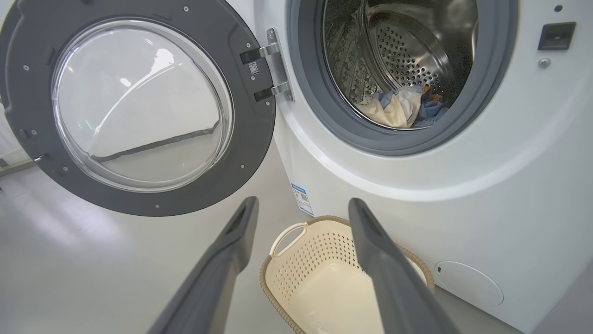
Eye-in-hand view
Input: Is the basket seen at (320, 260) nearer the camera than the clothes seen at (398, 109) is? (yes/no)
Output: No
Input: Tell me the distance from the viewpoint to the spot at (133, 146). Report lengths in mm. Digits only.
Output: 392
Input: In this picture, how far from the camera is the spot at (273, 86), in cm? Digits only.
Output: 46.3
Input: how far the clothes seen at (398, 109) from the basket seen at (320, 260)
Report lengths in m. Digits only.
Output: 0.383
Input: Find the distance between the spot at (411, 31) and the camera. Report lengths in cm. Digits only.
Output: 52.2
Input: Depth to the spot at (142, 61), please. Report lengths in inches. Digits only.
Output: 13.8
